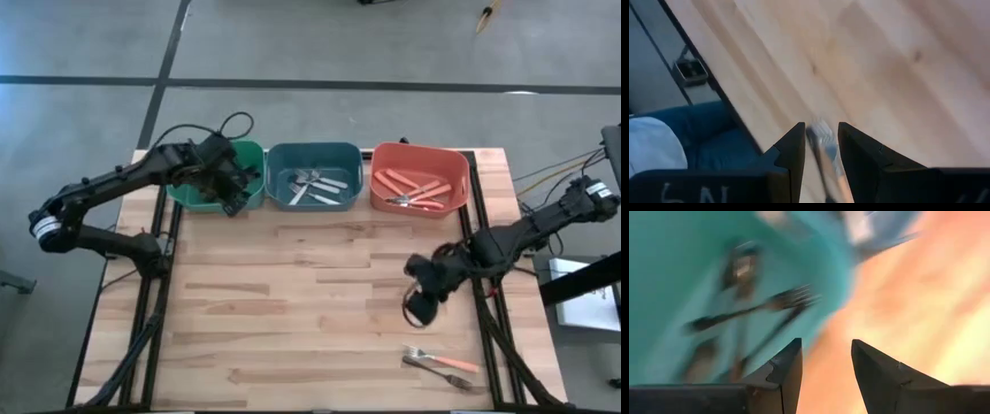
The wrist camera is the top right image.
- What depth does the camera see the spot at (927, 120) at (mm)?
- 192 mm.
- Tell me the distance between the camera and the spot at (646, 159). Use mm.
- 518 mm.
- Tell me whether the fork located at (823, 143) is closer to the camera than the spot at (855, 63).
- No.
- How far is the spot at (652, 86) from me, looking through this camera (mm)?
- 1775 mm.
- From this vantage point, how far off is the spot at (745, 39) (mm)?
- 294 mm.
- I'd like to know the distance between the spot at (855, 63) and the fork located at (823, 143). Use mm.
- 122 mm.
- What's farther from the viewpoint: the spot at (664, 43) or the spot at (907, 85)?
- The spot at (664, 43).
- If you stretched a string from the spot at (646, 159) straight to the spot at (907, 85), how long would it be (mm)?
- 676 mm.
